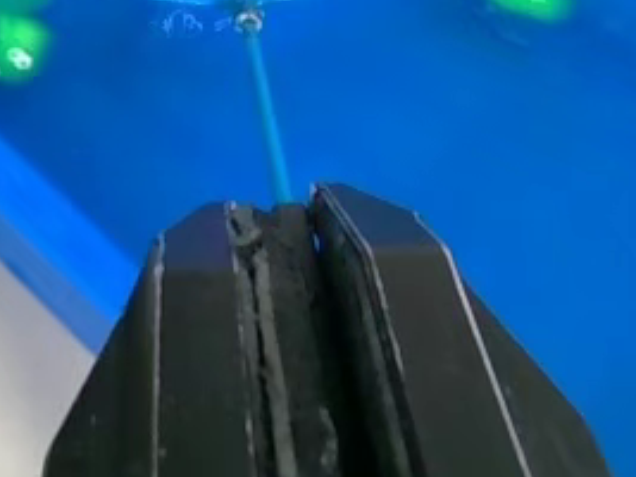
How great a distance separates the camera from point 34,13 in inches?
10.26

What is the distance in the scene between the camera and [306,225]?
8.6 cm

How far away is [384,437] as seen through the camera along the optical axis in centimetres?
6.3

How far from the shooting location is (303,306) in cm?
7.5

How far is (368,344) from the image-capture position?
69mm

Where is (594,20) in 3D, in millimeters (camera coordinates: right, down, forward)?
(78, -62, 269)

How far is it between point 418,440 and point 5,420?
0.602 feet

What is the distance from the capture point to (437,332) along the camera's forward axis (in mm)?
68

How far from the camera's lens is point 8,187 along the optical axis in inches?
7.43

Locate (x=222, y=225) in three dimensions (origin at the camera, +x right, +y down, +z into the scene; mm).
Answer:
(-8, -1, 80)

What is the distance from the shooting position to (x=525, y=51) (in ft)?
0.863

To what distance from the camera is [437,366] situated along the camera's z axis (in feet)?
0.216

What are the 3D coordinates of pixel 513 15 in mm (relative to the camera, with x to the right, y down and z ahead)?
(55, -64, 269)
